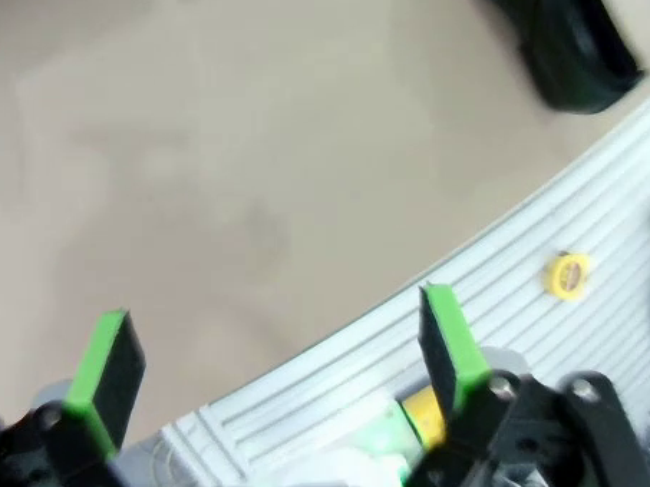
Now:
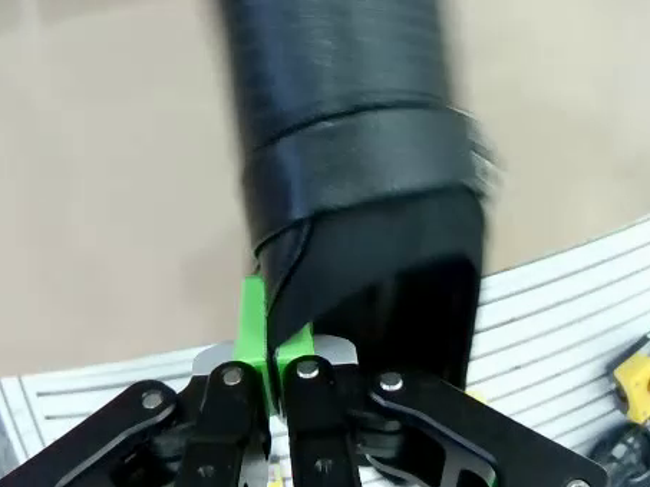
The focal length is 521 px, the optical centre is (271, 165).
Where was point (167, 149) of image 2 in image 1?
[352, 98]
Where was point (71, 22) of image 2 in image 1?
out of view
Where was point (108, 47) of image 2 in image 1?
[266, 12]
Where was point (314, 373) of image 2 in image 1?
on the gripper
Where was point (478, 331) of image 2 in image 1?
[564, 200]
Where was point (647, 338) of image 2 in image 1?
out of view
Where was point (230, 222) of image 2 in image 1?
[422, 149]
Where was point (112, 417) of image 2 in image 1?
on the gripper
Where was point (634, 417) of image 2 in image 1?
out of view
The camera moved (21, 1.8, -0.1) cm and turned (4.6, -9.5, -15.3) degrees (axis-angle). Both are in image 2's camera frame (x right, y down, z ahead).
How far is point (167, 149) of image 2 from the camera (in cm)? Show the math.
Match in image 1: (352, 98)
Lens distortion: small
Without the rotation = (352, 98) rotated by (-4.6, 9.5, 15.3) degrees = (452, 174)
Disparity in x = 452 - 167 = 285 px
Pixels from centre = 452 - 271 = 181 px
Depth = (focal length × move right - pixels from centre × move ahead) / disparity = (521 × 21 - 181 × (-0.1)) / 285 = (10941 - (-18.1)) / 285 = 10959.1 / 285 = 38.5 cm
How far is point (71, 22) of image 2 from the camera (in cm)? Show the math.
Match in image 1: out of view, so can't triangulate
Estimated depth ≈ 38.0 cm
